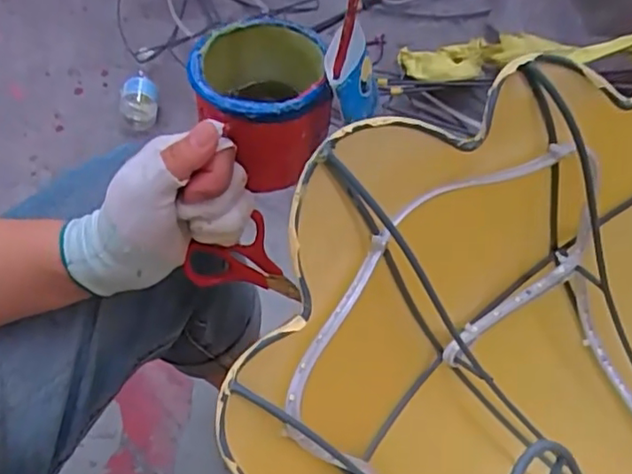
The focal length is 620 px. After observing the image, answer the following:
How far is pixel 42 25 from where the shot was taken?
1.242 meters

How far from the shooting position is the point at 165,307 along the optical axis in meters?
0.459

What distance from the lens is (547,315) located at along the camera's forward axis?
44.2 cm

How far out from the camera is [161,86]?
1.156 m

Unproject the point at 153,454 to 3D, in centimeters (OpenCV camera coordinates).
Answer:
(-23.0, 30.9, 84.4)

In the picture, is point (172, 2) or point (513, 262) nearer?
point (513, 262)

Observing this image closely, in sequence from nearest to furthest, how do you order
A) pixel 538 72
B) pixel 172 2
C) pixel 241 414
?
pixel 241 414 → pixel 538 72 → pixel 172 2

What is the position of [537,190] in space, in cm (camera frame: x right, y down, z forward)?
(12.4, -2.6, 36.1)

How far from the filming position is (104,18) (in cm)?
120.2

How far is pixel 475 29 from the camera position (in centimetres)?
130.0

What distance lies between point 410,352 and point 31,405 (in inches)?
10.62

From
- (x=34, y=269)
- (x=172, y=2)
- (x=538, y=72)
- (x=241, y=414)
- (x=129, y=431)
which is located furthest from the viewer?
(x=172, y=2)

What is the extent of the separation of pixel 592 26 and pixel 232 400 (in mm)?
1289

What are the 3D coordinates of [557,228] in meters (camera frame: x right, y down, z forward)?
(0.154, -0.005, 0.410)

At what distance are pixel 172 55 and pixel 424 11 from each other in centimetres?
52.1

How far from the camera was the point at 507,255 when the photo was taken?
0.397m

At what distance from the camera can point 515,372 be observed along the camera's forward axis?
448mm

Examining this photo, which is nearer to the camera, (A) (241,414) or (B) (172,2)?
(A) (241,414)

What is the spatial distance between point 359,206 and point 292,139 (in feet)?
0.281

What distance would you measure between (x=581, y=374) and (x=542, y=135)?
0.208 m

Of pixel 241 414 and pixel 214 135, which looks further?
pixel 214 135

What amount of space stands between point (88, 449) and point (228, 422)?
0.634 metres

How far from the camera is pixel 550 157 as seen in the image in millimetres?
344
